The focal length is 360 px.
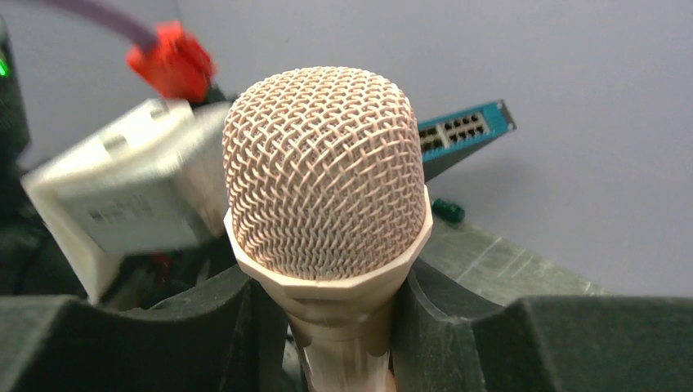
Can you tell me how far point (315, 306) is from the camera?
0.075 meters

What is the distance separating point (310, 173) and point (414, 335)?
4.8 cm

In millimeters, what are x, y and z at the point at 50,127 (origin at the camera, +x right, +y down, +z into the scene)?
(-580, -128, 672)

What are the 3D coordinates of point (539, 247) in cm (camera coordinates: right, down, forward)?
(33.5, 9.4, 63.2)

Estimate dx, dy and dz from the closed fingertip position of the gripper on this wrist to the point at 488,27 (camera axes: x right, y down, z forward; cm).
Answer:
(18.8, -24.4, 32.6)

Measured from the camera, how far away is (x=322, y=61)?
660 mm

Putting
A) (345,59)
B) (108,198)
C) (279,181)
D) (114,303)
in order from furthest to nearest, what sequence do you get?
(345,59) → (114,303) → (108,198) → (279,181)

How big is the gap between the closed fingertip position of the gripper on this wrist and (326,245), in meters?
0.082

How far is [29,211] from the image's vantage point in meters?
0.143

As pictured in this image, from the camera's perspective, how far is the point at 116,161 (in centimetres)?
8.7

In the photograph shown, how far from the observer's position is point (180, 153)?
0.089m

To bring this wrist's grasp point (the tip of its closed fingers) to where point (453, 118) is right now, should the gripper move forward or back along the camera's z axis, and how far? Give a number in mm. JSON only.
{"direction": "forward", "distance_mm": 267}

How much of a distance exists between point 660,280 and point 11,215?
0.750 m

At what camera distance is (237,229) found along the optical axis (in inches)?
2.93

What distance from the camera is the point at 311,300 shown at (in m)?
0.074

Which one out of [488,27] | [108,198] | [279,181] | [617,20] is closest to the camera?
[279,181]

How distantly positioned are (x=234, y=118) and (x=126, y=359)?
45mm

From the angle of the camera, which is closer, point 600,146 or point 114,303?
point 114,303

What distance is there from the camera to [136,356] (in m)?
0.049

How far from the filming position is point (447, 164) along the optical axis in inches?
18.57

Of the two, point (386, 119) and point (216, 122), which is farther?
point (216, 122)

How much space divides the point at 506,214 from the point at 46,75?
2.828 feet

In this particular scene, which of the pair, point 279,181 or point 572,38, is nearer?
point 279,181

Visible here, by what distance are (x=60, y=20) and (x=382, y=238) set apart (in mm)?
815

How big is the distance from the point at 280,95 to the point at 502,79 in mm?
511

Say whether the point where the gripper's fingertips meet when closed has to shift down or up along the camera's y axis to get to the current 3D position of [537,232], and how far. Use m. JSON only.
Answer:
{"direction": "down", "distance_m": 0.048}

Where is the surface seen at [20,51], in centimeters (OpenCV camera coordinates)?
(-55.5, -23.8, 58.7)
